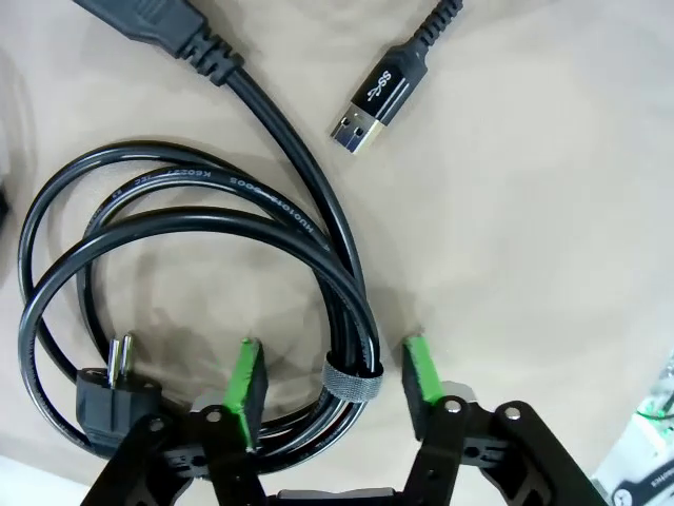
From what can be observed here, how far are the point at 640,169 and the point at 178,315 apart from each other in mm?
200

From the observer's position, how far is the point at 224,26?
97 millimetres

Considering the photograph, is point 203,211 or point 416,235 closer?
point 203,211

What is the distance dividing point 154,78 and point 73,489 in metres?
0.279

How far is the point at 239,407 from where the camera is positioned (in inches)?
4.26

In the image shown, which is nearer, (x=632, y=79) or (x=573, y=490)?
(x=573, y=490)

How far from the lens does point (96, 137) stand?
10.8 centimetres

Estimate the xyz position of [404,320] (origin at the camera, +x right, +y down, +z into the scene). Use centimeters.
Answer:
(2.7, 2.4, 14.5)

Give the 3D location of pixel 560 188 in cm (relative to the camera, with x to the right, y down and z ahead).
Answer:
(8.4, -2.7, 12.4)

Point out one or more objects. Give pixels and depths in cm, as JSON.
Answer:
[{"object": "power plug", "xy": [105, 384], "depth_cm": 11.9}, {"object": "loose USB plug", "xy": [374, 94], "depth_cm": 10.1}]

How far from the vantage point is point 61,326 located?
141 mm

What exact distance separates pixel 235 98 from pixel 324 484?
0.201 metres

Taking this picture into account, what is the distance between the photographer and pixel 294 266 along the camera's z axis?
13.3 cm

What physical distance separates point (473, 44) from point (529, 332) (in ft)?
0.392

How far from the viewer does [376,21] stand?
0.323 ft

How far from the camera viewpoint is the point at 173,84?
0.103 m

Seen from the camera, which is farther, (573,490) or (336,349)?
(336,349)

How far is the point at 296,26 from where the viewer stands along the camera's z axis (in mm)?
98
